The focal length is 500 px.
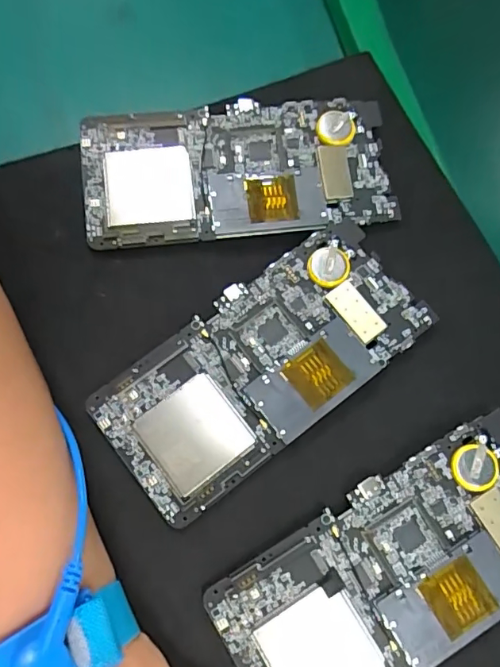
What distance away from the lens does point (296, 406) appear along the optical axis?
0.225 metres

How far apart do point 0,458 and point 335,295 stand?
0.156m

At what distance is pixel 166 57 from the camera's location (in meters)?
0.622

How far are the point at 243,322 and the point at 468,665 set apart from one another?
178 millimetres

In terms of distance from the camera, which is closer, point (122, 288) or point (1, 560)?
point (1, 560)

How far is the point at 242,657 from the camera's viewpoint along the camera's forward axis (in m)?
0.200

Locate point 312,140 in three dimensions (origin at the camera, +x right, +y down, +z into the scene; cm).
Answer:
(3.3, -9.9, 26.7)

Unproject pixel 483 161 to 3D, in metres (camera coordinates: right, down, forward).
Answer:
(0.349, -0.255, 0.760)

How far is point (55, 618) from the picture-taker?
0.501 ft

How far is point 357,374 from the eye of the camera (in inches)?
9.07

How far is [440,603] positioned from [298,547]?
63 mm

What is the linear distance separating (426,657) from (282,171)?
0.760 ft

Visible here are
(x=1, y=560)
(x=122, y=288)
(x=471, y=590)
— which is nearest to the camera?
(x=1, y=560)

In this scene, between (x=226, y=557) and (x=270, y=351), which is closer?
(x=226, y=557)

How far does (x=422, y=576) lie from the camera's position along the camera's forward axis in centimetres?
20.5

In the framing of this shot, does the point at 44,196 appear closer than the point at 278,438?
No

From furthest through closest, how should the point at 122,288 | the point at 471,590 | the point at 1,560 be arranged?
the point at 122,288 → the point at 471,590 → the point at 1,560

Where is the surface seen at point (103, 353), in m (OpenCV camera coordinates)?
(-0.068, 0.010, 0.237)

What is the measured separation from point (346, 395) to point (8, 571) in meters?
0.150

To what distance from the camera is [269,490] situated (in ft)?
0.734

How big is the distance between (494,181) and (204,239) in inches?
27.51

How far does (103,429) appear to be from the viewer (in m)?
0.228

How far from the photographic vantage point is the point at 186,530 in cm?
21.6
